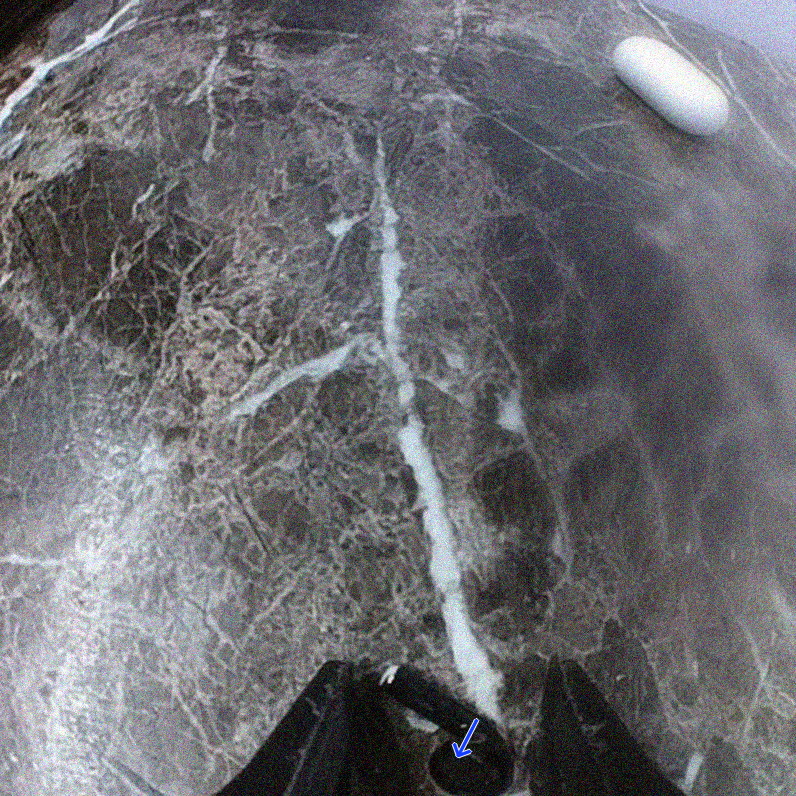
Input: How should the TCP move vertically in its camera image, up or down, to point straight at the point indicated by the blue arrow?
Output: down
